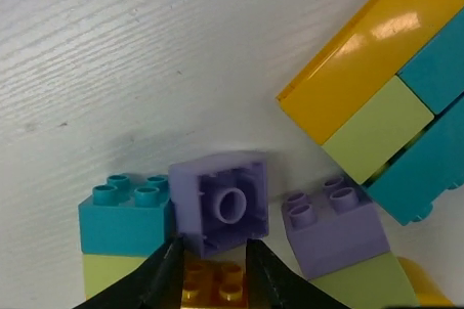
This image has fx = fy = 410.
Prompt: Which direction, left or right as seen by the camera, moves the purple brick located at 218,190 horizontally farther from the small yellow-green plastic brick located at 104,270?
[1] left [2] right
Response: [2] right

Prompt: If the photo were rotated 180 degrees, which side of the purple brick located at 218,190 would the small yellow-green plastic brick located at 104,270 be on, left or right?
[1] left [2] right
Response: [2] right

Prompt: Suppose a camera move to centre the yellow-green block located at 393,117 is too small. Which side of centre will the yellow-green block located at 393,117 still be on, right or left?
[1] right [2] left
Response: [1] right

